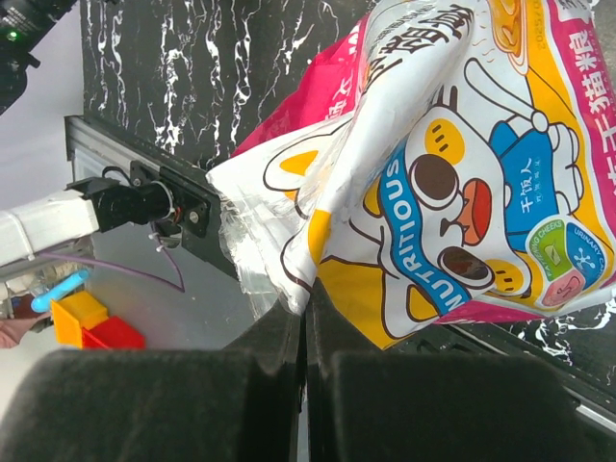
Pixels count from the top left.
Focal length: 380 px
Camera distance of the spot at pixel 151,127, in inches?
24.7

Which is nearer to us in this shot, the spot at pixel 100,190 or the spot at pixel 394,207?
spot at pixel 394,207

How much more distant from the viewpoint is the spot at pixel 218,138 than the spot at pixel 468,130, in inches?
15.2

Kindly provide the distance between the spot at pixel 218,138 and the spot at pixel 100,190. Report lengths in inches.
7.1

